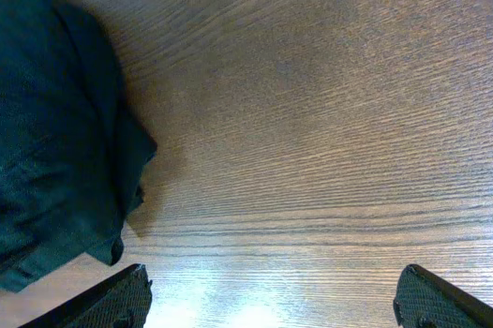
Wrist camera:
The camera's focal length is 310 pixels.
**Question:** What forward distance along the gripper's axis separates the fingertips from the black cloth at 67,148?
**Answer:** 5.8 in

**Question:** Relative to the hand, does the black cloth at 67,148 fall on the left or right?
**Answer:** left

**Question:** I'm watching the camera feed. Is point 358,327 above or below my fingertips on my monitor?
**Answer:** below

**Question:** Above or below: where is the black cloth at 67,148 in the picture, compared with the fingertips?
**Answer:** above

